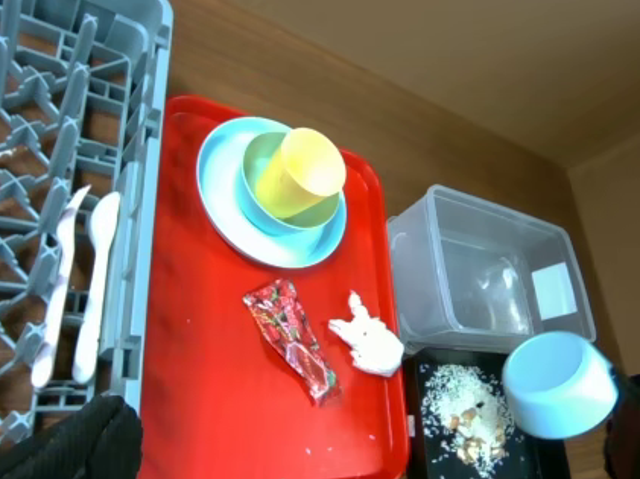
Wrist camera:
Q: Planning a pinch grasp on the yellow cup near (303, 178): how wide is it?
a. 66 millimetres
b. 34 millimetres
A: a
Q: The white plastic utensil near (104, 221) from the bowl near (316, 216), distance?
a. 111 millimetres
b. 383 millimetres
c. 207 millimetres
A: c
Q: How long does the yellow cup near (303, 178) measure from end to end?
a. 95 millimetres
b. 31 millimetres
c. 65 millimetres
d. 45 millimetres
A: a
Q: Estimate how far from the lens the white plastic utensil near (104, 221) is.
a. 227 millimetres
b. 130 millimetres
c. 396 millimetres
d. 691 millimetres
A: c
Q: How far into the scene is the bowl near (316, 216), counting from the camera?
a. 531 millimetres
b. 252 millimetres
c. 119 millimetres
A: a
